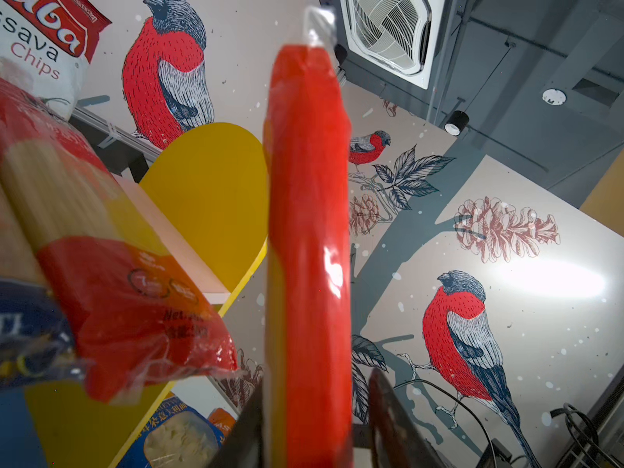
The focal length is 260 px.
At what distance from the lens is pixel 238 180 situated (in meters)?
0.28

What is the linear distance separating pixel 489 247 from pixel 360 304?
0.36 metres

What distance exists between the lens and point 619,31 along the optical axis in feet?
4.24

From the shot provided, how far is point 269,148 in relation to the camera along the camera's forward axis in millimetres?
82

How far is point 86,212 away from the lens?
14.8 centimetres

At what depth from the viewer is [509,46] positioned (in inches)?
89.86

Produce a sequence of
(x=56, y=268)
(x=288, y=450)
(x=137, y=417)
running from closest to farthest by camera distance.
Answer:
(x=288, y=450) → (x=56, y=268) → (x=137, y=417)

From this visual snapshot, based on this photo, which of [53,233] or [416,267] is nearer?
[53,233]

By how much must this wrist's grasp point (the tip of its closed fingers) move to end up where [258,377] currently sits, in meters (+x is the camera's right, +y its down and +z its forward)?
(-0.161, 0.349, 0.704)

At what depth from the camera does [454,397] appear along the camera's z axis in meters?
0.65

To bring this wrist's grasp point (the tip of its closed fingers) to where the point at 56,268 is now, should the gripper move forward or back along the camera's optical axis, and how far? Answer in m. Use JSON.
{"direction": "forward", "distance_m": 0.022}

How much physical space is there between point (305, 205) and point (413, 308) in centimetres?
70.6

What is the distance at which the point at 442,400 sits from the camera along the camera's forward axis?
2.143 ft

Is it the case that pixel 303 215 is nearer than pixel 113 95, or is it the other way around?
pixel 303 215

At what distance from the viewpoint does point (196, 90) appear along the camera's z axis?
0.56m

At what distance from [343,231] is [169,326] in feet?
0.33

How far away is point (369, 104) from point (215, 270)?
736 millimetres

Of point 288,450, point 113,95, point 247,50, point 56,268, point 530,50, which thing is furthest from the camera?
point 530,50

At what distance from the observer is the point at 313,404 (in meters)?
0.07

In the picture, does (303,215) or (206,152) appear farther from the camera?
(206,152)

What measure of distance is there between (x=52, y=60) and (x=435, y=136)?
0.78 metres

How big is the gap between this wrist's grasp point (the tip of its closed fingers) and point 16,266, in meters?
0.12

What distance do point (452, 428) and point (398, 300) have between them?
0.31 metres

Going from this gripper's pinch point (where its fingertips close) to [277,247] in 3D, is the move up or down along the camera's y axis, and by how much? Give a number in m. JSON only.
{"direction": "up", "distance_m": 0.045}

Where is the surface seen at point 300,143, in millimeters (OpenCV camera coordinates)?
(-3, -24, 76)

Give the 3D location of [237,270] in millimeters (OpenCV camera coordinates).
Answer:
(-73, 33, 263)

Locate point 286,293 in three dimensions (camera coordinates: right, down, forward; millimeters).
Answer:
(-7, 15, 72)
